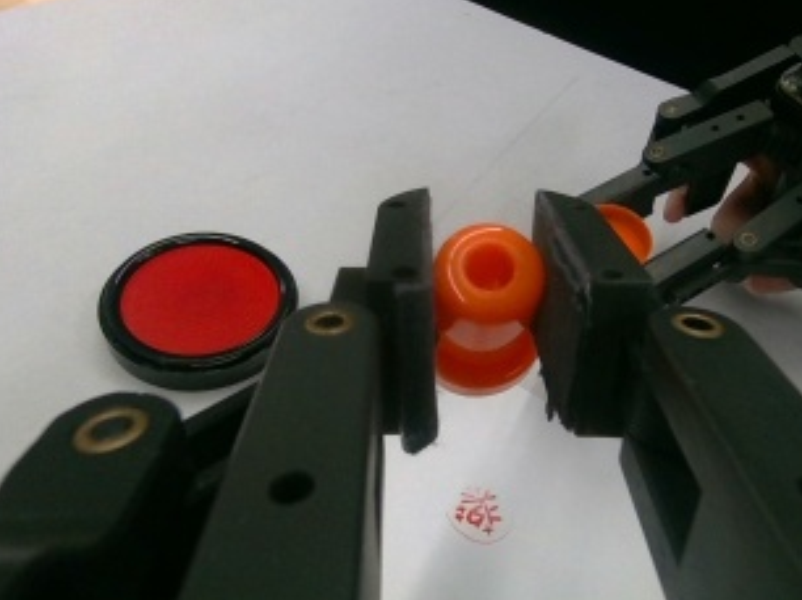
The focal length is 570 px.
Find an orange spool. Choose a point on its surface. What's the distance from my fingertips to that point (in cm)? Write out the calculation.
Where the fingertips would meet: at (468, 269), depth ≈ 10.8 cm
Orange spool: at (486, 260), depth ≈ 10.3 cm
Forward = object depth - fingertip depth = 10.3 - 10.8 = -0.5 cm
Right of the fingertips ≈ 0.3 cm
Down from the fingertips ≈ -0.1 cm
Total distance = sqrt(forward^2 + right^2 + down^2) = sqrt((-0.5)^2 + 0.3^2 + (-0.1)^2) = 0.6 cm
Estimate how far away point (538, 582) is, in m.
0.177
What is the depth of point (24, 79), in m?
0.295
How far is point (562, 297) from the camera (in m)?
0.091
